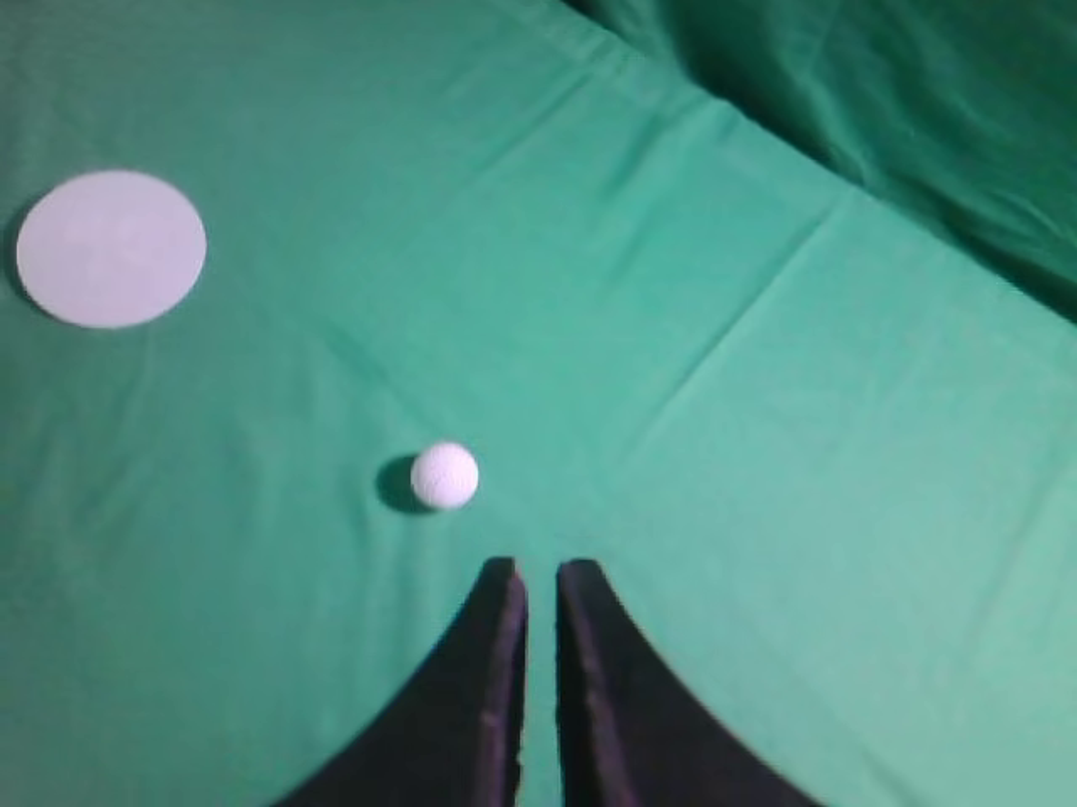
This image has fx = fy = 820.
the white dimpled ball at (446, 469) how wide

4.0 cm

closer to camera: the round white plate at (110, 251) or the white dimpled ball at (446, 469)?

the white dimpled ball

